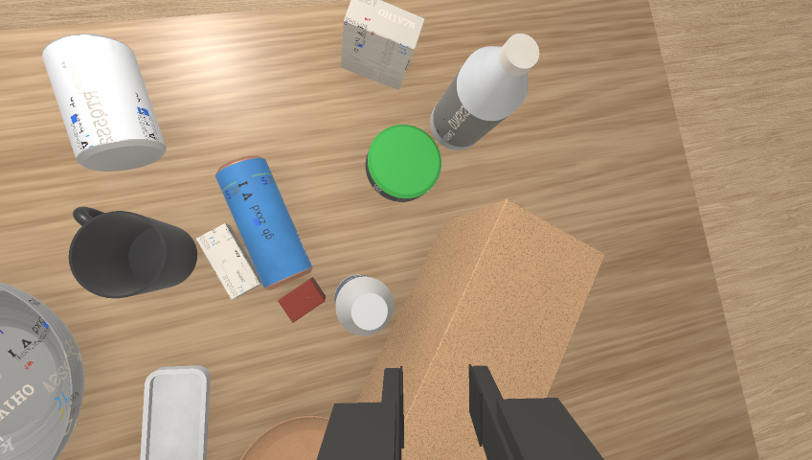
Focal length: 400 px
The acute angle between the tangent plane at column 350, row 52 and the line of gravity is 0 degrees.
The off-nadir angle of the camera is 12 degrees.
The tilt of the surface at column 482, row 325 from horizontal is 0 degrees.
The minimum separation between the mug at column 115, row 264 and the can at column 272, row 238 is 5.0 centimeters.
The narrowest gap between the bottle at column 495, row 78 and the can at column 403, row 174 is 1.6 centimeters.
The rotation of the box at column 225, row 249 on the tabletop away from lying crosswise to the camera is 60 degrees.
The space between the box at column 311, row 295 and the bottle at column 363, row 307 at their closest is 1.0 centimeters.
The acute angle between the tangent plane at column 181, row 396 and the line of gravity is 90 degrees.
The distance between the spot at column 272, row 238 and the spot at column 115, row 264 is 15.4 centimeters.
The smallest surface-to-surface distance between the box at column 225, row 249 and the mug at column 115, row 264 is 0.8 centimeters.
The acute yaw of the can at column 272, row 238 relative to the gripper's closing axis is 67 degrees.
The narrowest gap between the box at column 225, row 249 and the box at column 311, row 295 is 2.7 centimeters.
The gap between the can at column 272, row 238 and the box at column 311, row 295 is 0.5 centimeters.
